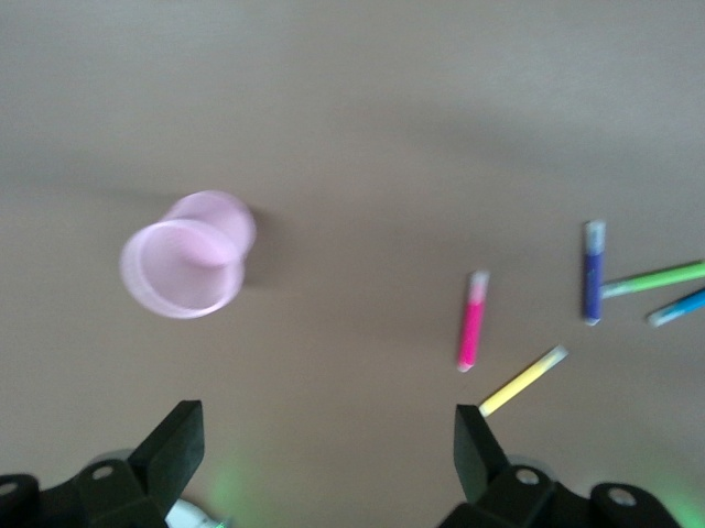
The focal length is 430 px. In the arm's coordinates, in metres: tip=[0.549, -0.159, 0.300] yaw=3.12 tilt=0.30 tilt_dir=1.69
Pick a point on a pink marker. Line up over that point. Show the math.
Pink marker: at (472, 337)
Spot straight below the gripper: (332, 219)
Gap right in the picture: about 0.162 m
Gap up in the picture: about -0.150 m
Picture right, in the arm's axes = (cos(yaw), sin(yaw)) = (cos(3.12), sin(3.12)) = (-1.000, 0.022)
Picture up, in the arm's axes = (-sin(yaw), cos(yaw)) = (-0.022, -1.000)
Move = gap right * picture right + gap up * picture up = 0.162 * (-1.000, 0.022) + (-0.150) * (-0.022, -1.000) = (-0.159, 0.154) m
New position = tip + move = (0.549, -0.159) + (-0.159, 0.154) = (0.390, -0.005) m
Distance to move = sqrt((-0.159)^2 + 0.154^2) = 0.221 m
Lined up before the move (within 0.02 m)? 0.221 >= 0.02, so no
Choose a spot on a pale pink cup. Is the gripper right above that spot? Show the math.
Pale pink cup: at (183, 268)
Spot straight below the gripper: (332, 219)
Gap right in the picture: about -0.150 m
Gap up in the picture: about -0.038 m
Picture right, in the arm's axes = (cos(yaw), sin(yaw)) = (cos(3.12), sin(3.12)) = (-1.000, 0.022)
Picture up, in the arm's axes = (-sin(yaw), cos(yaw)) = (-0.022, -1.000)
Move = gap right * picture right + gap up * picture up = -0.150 * (-1.000, 0.022) + (-0.038) * (-0.022, -1.000) = (0.151, 0.035) m
New position = tip + move = (0.549, -0.159) + (0.151, 0.035) = (0.700, -0.124) m
Distance to move = sqrt(0.151^2 + 0.035^2) = 0.155 m
Lined up (within 0.02 m)? 0.155 >= 0.02, so no
